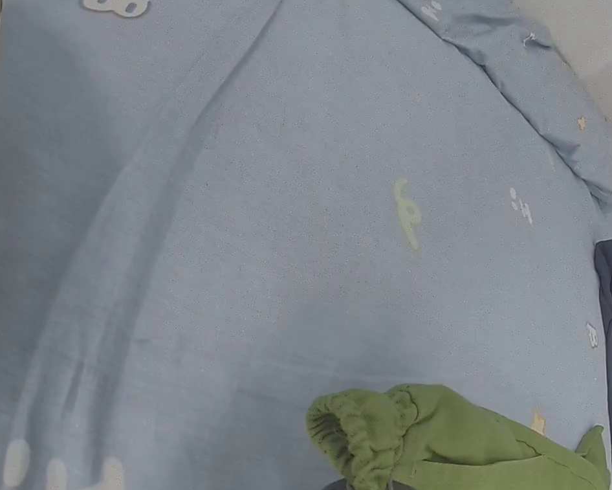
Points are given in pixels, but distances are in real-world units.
How far is pixel (356,182) to pixel (331,7)?
The vector from pixel (356,182) to pixel (331,7) has a length of 18.9 cm.
What depth does the camera see pixel (264,241) at?
Along the camera's viewing axis, pixel (264,241) is 16.4 cm out.
Estimate the depth separation of pixel (350,2) relative to pixel (187,44).
Relative to the camera, pixel (350,2) is deeper than pixel (187,44) by 11.3 cm.
How much further from the camera does pixel (331,7) appear to be than pixel (265,295)?
Taking pixel (265,295) as the reference, pixel (331,7) is farther away by 12.4 cm.
what depth is pixel (164,55) at
The distance from the camera to pixel (164,55) is 17.6 cm.
How far from the camera would you say pixel (356,182) is?
The camera's distance to pixel (356,182) comes out to 20.9 cm.
Checking: how far is pixel (265,295) from pixel (264,241)?
Between pixel (265,295) and pixel (264,241), the distance is 2.7 cm.
